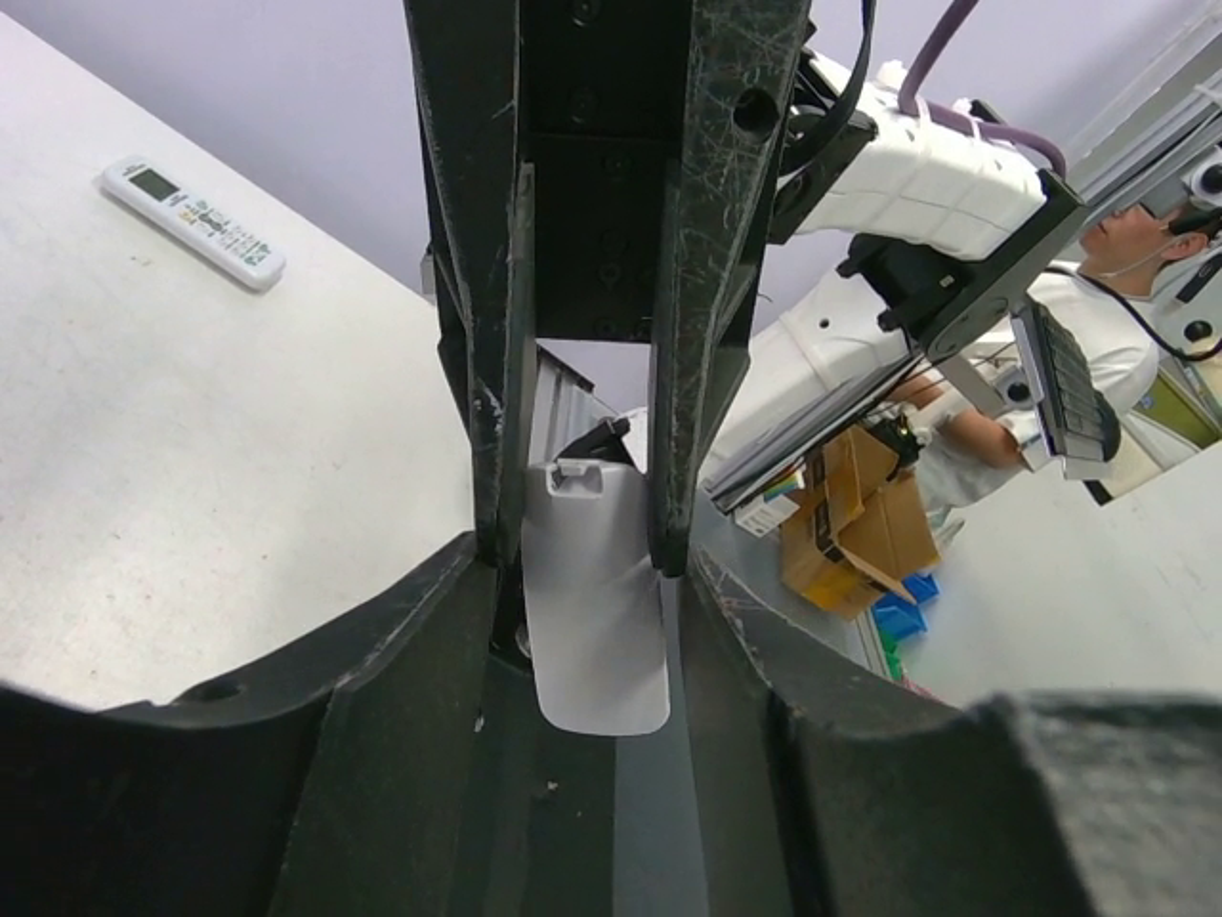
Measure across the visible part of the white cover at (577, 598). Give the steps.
True size ≈ 2.7 cm
Edge pixels: (525, 605), (659, 588)
Apparent size = sqrt((659 - 525)^2 + (605 - 588)^2) = 135 px
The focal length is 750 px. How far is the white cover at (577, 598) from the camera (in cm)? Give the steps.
Depth = focal length * true size / apparent size = 750 * 2.7 / 135 = 15.0 cm
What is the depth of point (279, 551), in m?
0.472
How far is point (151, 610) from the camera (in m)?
0.398
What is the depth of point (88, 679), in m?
0.359
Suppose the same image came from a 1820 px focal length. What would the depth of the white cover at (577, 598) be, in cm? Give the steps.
Depth = focal length * true size / apparent size = 1820 * 2.7 / 135 = 36.4 cm
